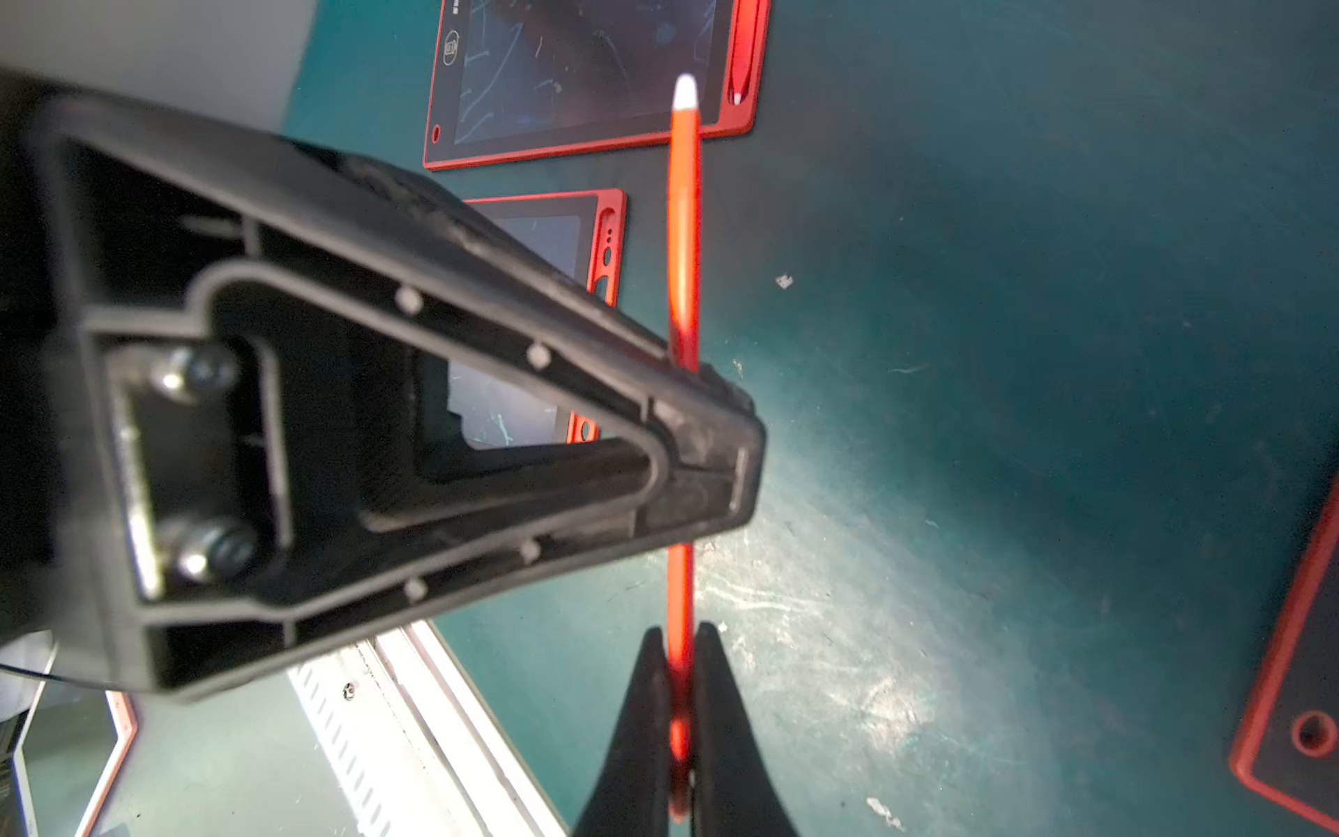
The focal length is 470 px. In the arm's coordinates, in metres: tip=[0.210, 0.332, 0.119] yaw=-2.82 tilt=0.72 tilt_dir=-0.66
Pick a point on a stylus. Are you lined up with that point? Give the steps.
Stylus: pixel (685, 123)
Going straight down, the gripper lands at: (789, 556)
Offset right in the image ≈ 0.012 m, after correcting for the viewing angle (in raw pixels, the point is left of the landing spot)
Offset up in the image ≈ 0.092 m
Image right, in the arm's axes = (cos(yaw), sin(yaw)) = (cos(-2.82), sin(-2.82)) = (-0.949, -0.316)
Image up, in the arm's axes = (-sin(yaw), cos(yaw)) = (0.316, -0.949)
Move = offset right × image right + offset up × image up = 0.012 × (-0.949, -0.316) + 0.092 × (0.316, -0.949) = (0.018, -0.091) m
Target = tip + move = (0.210, 0.332) + (0.018, -0.091) = (0.228, 0.241) m
Distance to move = √(0.018² + (-0.091)²) = 0.093 m
Lined up (within 0.02 m)? 0.093 ≥ 0.02, so no
